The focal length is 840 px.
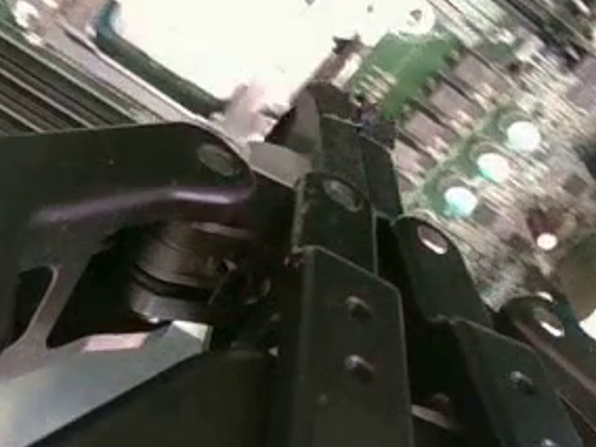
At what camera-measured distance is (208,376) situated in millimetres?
82

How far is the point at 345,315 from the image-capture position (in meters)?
0.090

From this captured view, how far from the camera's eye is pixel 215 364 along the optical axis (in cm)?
8.4

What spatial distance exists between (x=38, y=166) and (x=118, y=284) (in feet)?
0.076

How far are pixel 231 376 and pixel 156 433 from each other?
0.041 feet

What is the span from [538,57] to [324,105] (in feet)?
0.334

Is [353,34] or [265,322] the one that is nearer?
[265,322]

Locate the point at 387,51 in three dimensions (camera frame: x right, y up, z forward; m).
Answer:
(0.024, 0.047, 0.228)

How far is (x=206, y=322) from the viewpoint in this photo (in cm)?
11.2

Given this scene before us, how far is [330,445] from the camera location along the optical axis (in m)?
0.071

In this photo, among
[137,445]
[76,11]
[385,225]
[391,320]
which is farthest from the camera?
[76,11]

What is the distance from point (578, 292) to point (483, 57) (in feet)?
0.255

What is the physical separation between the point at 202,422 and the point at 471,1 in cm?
17.1

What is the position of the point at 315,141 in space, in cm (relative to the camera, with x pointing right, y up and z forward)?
(0.3, 1.4, 13.9)

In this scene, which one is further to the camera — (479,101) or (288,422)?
(479,101)

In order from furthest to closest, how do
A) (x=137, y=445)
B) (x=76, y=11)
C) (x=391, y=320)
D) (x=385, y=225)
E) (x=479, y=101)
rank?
1. (x=479, y=101)
2. (x=76, y=11)
3. (x=385, y=225)
4. (x=391, y=320)
5. (x=137, y=445)

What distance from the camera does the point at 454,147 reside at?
24.3cm

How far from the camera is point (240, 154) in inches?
4.58

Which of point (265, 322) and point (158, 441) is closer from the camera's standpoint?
point (158, 441)

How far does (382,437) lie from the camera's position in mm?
75

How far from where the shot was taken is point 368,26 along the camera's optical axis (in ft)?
0.717

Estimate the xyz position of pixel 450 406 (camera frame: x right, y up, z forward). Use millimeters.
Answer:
(17, -21, 96)
